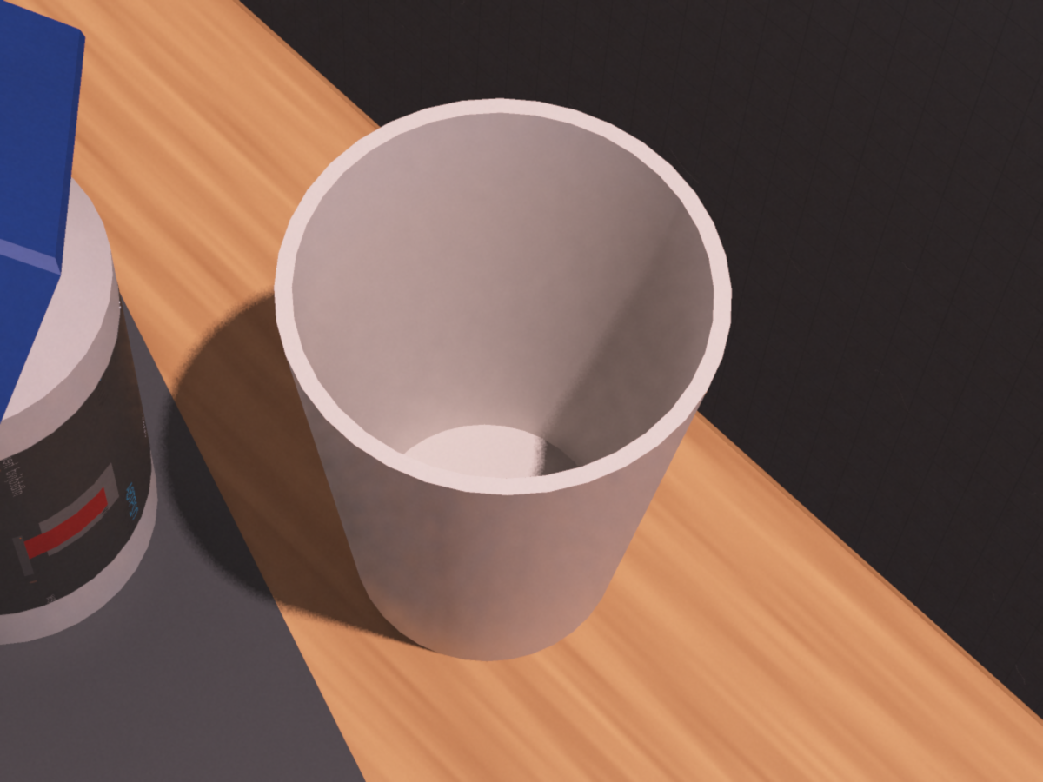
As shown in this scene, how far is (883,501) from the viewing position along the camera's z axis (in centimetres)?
87.5

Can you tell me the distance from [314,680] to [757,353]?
400 millimetres

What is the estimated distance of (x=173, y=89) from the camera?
1.863 feet

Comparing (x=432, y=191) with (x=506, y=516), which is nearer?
(x=506, y=516)

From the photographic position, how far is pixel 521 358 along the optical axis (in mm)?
505

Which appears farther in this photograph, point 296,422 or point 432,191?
point 296,422

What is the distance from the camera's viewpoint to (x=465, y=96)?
36.21 inches

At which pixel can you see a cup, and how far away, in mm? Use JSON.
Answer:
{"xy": [498, 360], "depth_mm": 507}

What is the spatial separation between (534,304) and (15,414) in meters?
0.112

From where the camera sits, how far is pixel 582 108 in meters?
0.856

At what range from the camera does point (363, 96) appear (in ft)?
3.247

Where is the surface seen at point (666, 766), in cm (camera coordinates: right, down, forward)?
(2.9, 7.5, 49.7)

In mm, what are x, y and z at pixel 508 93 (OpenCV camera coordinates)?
(-5, -106, 891)

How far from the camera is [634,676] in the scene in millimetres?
506

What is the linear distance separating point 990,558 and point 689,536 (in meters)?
0.345

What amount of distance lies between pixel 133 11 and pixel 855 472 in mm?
382

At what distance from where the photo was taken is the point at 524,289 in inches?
19.16
